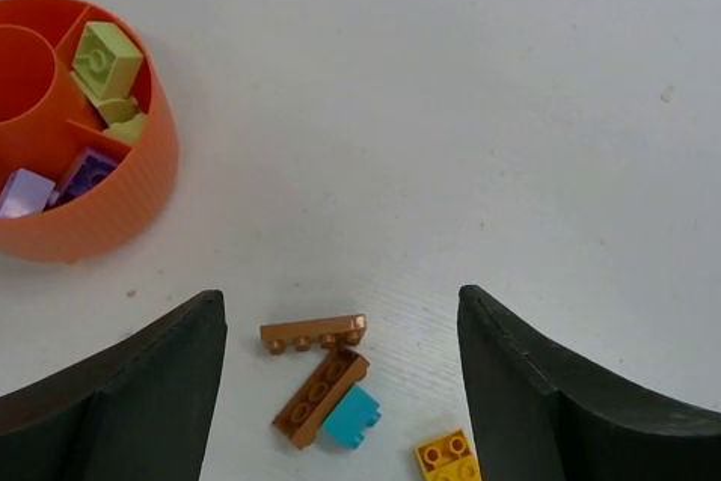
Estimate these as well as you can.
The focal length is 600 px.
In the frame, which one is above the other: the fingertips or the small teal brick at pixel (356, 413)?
The fingertips.
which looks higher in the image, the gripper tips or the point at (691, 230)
The point at (691, 230).
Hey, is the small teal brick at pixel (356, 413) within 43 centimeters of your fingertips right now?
Yes.
